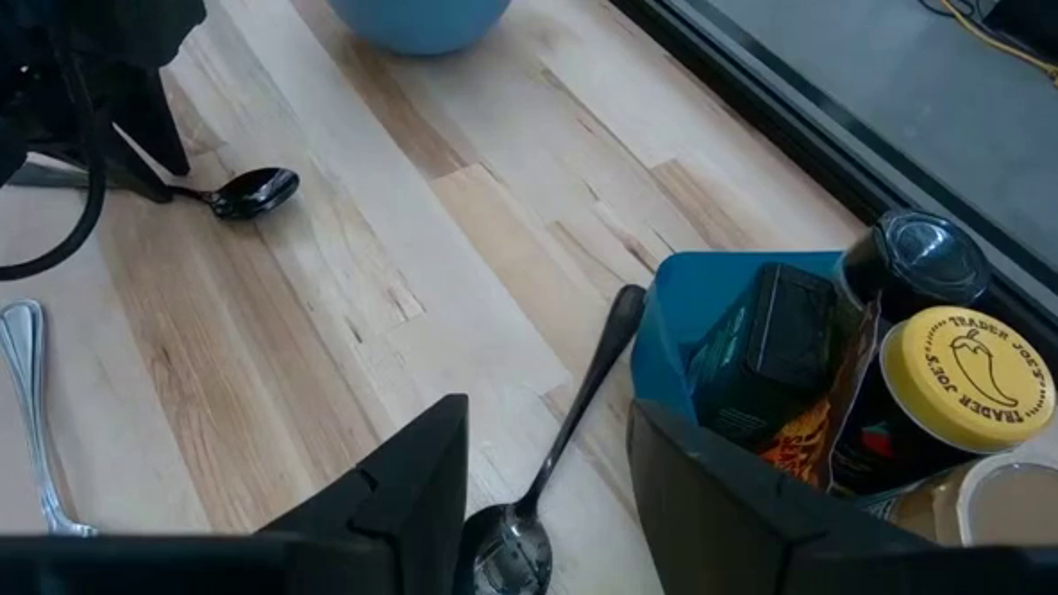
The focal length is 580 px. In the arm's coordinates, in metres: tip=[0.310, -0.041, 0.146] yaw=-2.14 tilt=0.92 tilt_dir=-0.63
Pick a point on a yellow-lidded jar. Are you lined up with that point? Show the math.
Yellow-lidded jar: pixel (955, 401)
Going straight down, the gripper lands at: (497, 559)
Error right in the image ≈ 0.139 m
Error up in the image ≈ 0.034 m
Image right, in the arm's axes = (cos(yaw), sin(yaw)) = (cos(-2.14), sin(-2.14)) = (-0.539, -0.842)
Image up, in the arm's axes = (-sin(yaw), cos(yaw)) = (0.842, -0.539)
Move = error right * image right + error up * image up = 0.139 * (-0.539, -0.842) + 0.034 * (0.842, -0.539) = (-0.046, -0.135) m
Goal = tip + move = (0.310, -0.041) + (-0.046, -0.135) = (0.264, -0.176) m
Length of the move = sqrt((-0.046)^2 + (-0.135)^2) = 0.143 m
Lined up (within 0.02 m)? 0.143 >= 0.02, so no
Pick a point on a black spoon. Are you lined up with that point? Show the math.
Black spoon: pixel (503, 572)
Going straight down, the gripper lands at: (497, 559)
Error right in the image ≈ 0.003 m
Error up in the image ≈ -0.004 m
Image right, in the arm's axes = (cos(yaw), sin(yaw)) = (cos(-2.14), sin(-2.14)) = (-0.539, -0.842)
Image up, in the arm's axes = (-sin(yaw), cos(yaw)) = (0.842, -0.539)
Move = error right * image right + error up * image up = 0.003 * (-0.539, -0.842) + (-0.004) * (0.842, -0.539) = (-0.005, 0.000) m
Goal = tip + move = (0.310, -0.041) + (-0.005, 0.000) = (0.305, -0.041) m
Length of the move = sqrt((-0.005)^2 + 0.000^2) = 0.005 m
Lined up (within 0.02 m)? 0.005 < 0.02, so yes
